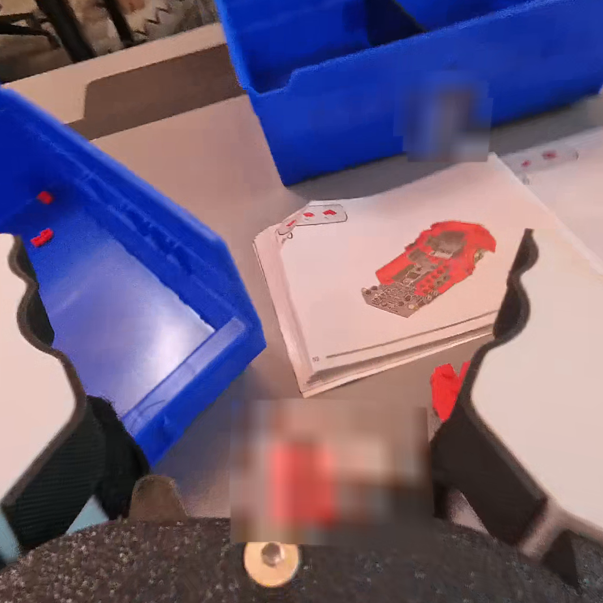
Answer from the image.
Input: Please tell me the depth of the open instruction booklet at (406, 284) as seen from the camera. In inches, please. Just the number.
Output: 11.7
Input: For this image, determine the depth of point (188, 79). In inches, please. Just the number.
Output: 19.1
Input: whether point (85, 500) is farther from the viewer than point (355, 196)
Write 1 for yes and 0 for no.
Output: 0
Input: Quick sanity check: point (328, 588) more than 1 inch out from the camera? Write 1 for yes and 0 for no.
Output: 1
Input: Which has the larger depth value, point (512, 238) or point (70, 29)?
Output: point (70, 29)
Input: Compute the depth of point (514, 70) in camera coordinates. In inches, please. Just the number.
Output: 12.5
